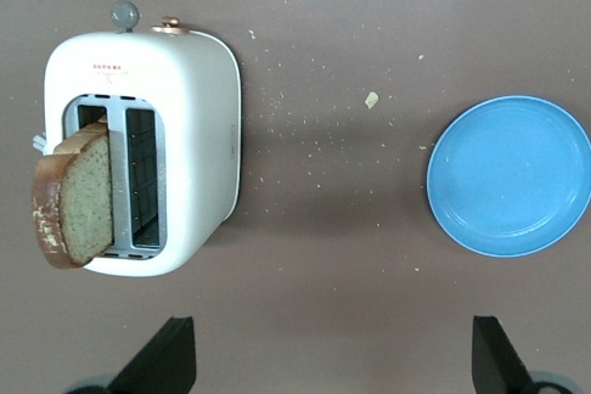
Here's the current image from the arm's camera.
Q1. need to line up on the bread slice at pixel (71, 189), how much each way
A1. 21.8cm left / 1.3cm up

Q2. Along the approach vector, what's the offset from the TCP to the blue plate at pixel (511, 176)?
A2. around 40.5cm

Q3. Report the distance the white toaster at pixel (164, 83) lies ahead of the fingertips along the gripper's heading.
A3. around 23.7cm

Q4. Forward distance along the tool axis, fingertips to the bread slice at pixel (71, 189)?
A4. around 19.9cm

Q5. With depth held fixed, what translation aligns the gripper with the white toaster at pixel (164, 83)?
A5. 15.8cm left / 9.6cm up

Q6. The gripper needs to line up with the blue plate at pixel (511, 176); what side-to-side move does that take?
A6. 18.6cm right

